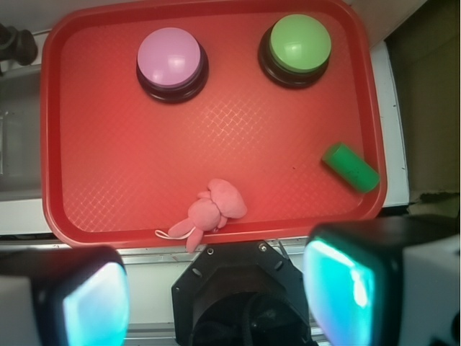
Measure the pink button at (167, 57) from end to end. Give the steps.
Actual span: about 6.9 cm
Endpoints: (137, 57), (199, 57)
Span in the image = 199 - 137 = 62 px
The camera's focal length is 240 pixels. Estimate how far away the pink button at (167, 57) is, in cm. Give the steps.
Depth = focal length * actual span / span in the image = 240 * 6.9 / 62 = 26.7 cm
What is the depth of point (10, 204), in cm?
29.1
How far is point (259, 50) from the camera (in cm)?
28.5
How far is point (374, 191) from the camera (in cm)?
28.2
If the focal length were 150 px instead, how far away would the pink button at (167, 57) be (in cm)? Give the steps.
Depth = focal length * actual span / span in the image = 150 * 6.9 / 62 = 16.7 cm
